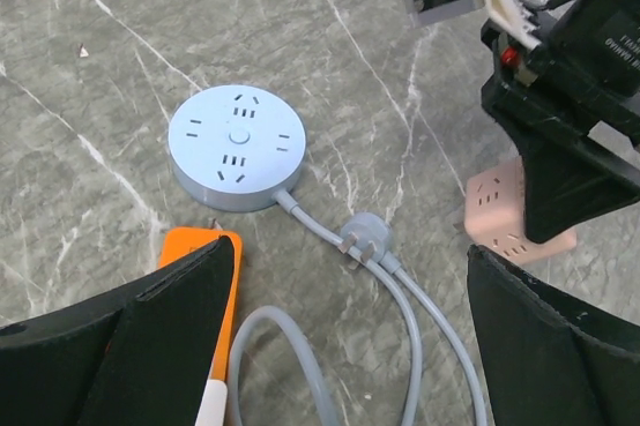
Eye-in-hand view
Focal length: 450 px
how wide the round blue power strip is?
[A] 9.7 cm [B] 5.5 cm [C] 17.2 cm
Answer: A
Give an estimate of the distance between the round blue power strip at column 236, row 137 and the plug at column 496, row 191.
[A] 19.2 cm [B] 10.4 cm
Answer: A
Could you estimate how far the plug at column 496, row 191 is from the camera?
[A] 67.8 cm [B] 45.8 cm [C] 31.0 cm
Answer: C
